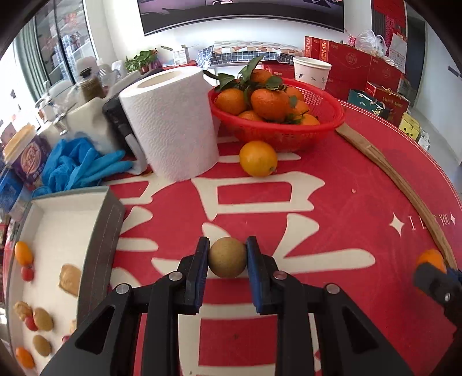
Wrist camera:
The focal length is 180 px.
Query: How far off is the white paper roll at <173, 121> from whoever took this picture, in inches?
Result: 5.3 inches
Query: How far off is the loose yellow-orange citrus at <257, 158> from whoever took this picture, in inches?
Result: 6.1 inches
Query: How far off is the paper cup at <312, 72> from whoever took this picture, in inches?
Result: 8.7 inches
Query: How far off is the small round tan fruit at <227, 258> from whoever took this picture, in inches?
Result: 4.0 inches
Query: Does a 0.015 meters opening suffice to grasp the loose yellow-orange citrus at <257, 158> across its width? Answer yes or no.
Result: No
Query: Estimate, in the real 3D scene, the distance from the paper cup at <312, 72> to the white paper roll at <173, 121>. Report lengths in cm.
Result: 25.7 centimeters
